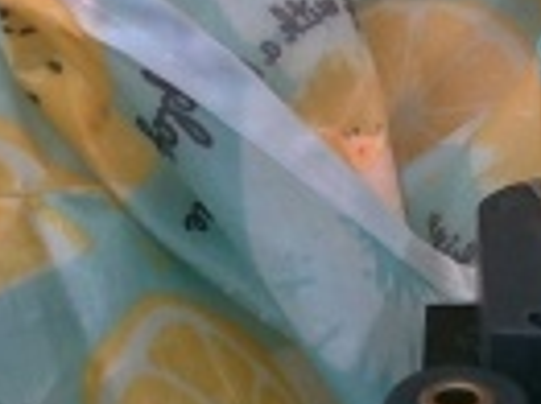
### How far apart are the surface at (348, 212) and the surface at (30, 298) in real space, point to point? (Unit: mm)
Just about 33 mm.

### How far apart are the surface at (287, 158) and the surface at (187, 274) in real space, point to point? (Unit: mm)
Just about 17 mm.

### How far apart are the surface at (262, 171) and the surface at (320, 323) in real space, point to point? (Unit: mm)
Just about 18 mm.

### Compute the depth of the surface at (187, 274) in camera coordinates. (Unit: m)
It's roughly 0.10 m from the lens.

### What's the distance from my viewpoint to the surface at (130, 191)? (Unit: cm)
That's 10 cm.

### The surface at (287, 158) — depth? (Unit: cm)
Close to 10 cm.

